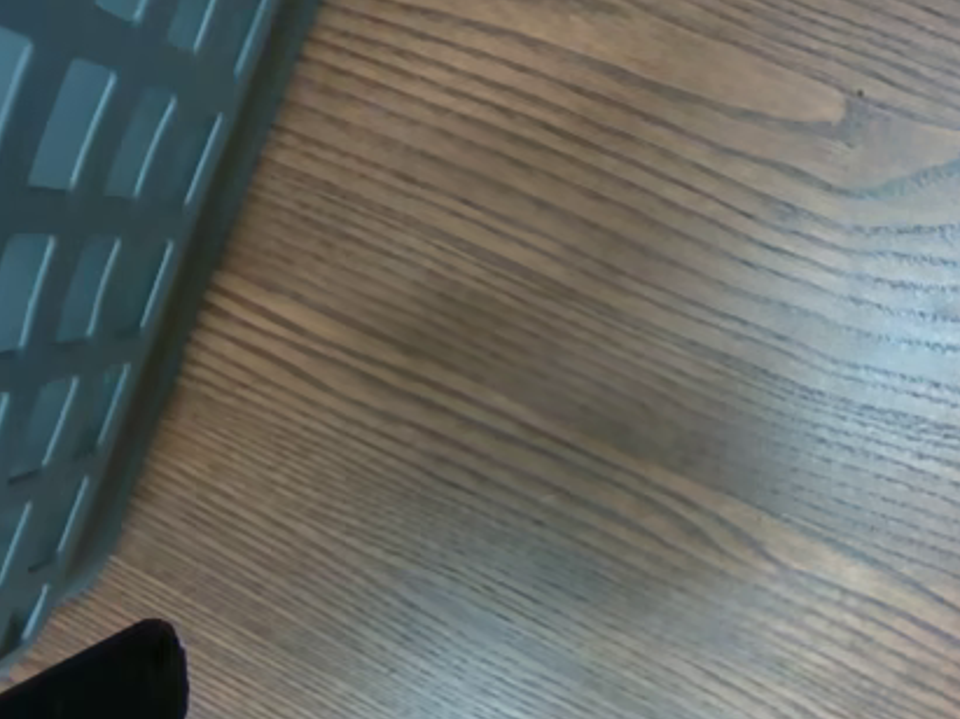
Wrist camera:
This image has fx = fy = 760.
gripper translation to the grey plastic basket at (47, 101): left 3.9 inches, up 2.3 inches and forward 3.2 inches
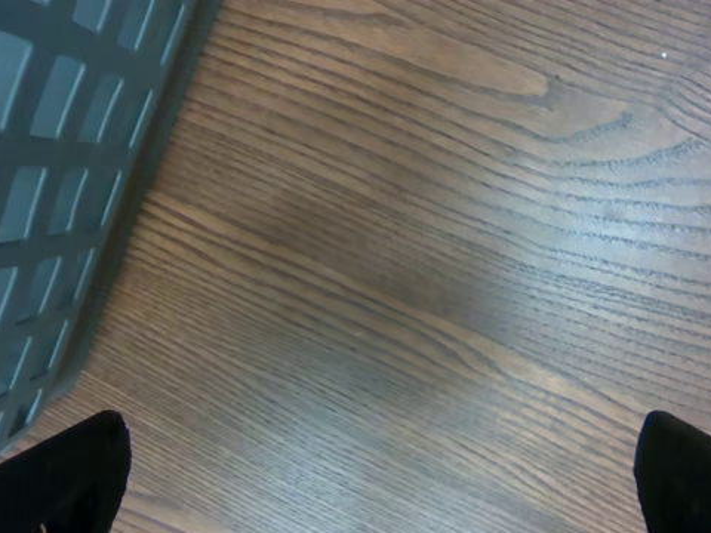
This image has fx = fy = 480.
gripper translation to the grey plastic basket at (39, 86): left 3.9 inches, up 2.3 inches and forward 3.2 inches
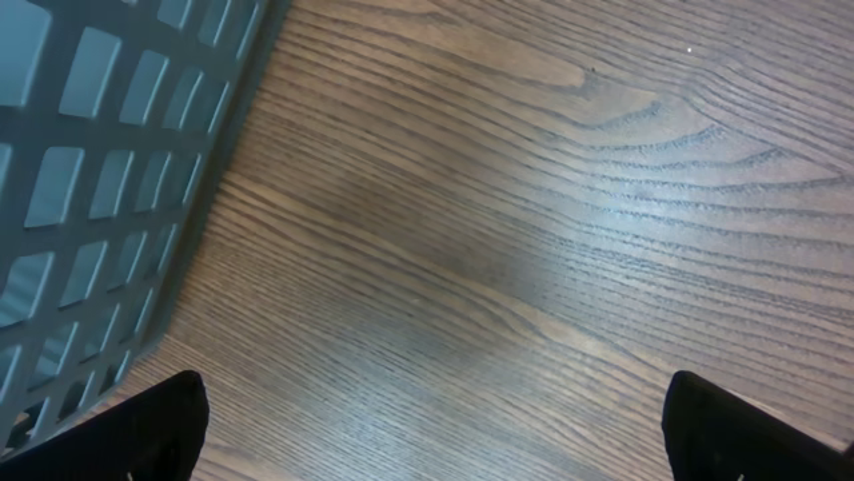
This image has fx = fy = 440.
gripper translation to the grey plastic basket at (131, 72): left 3.9 inches, up 2.4 inches and forward 3.2 inches
